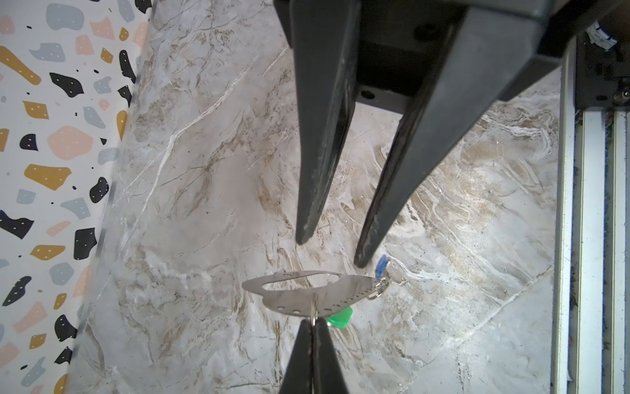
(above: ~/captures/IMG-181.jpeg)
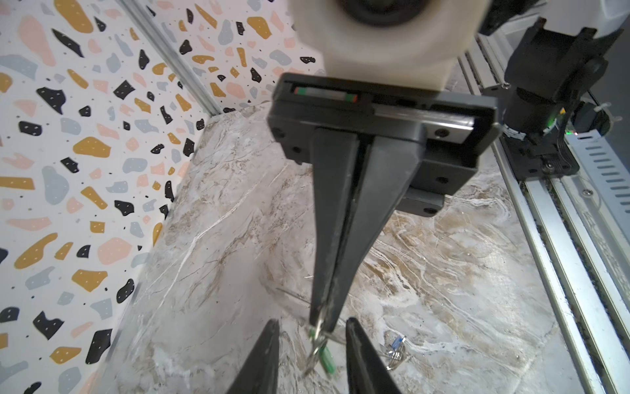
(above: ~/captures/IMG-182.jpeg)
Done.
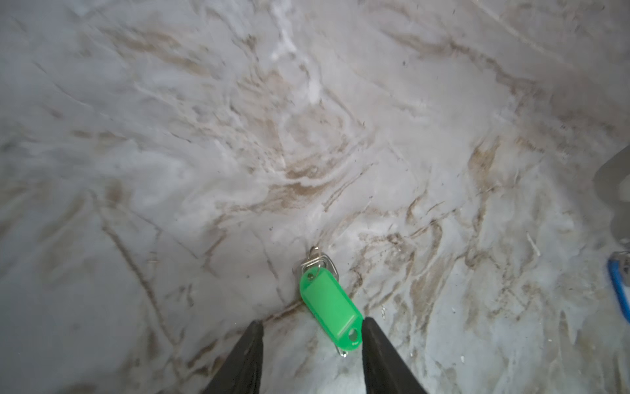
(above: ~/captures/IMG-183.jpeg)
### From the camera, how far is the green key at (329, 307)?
approx. 12.6cm

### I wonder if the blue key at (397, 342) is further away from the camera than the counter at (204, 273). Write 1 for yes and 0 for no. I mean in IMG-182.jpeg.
0

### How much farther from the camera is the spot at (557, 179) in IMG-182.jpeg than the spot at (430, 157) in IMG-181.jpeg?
25.5cm

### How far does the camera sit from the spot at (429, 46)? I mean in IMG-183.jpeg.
approx. 22.2cm

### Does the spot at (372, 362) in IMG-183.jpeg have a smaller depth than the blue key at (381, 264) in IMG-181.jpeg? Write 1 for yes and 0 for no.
1

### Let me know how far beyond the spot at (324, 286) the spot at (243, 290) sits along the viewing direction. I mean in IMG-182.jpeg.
approx. 31.0cm

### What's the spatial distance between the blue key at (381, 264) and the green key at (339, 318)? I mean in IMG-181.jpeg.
approx. 19.9cm

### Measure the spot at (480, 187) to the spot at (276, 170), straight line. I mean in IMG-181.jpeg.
approx. 28.9cm

